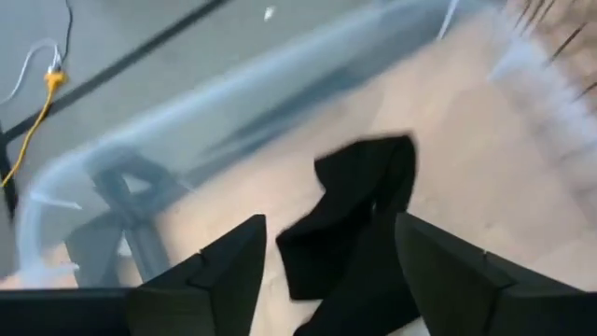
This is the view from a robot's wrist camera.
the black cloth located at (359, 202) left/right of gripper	right
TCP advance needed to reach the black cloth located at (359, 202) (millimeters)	140
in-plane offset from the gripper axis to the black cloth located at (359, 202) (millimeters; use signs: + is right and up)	(40, -59)
